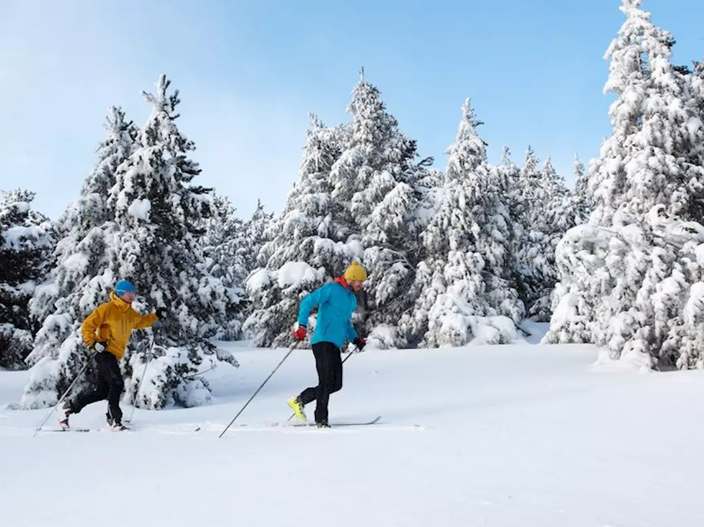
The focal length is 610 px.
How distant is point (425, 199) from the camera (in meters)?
27.0

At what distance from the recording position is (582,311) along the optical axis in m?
16.3

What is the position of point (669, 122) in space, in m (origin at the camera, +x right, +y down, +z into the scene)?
(7.65, -3.40, 14.73)

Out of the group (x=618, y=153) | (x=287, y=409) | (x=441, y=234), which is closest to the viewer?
(x=287, y=409)

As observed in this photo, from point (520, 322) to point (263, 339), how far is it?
445 inches

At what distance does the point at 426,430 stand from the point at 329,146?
875 inches

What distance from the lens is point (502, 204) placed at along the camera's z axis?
85.5ft

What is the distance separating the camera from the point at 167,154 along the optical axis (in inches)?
481

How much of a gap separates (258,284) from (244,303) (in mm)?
10638

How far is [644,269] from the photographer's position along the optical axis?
41.7 feet

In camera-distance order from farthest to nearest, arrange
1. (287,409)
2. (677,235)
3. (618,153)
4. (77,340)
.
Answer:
(618,153) > (677,235) > (77,340) > (287,409)

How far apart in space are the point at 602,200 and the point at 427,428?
11864 millimetres

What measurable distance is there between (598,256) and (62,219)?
441 inches

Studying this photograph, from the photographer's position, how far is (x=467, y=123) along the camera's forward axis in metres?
26.3

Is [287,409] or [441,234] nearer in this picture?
[287,409]

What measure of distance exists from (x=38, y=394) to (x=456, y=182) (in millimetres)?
18555

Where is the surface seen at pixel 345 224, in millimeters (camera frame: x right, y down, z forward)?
(-297, -1726, 27003)

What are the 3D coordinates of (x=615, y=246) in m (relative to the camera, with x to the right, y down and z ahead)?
(5.60, -0.36, 13.03)

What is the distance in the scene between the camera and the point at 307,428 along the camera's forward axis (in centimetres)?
680

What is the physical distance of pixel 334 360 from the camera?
7340 millimetres

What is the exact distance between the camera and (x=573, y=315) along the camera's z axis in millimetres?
16485

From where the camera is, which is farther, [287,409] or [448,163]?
[448,163]

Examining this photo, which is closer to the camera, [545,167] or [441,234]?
[441,234]
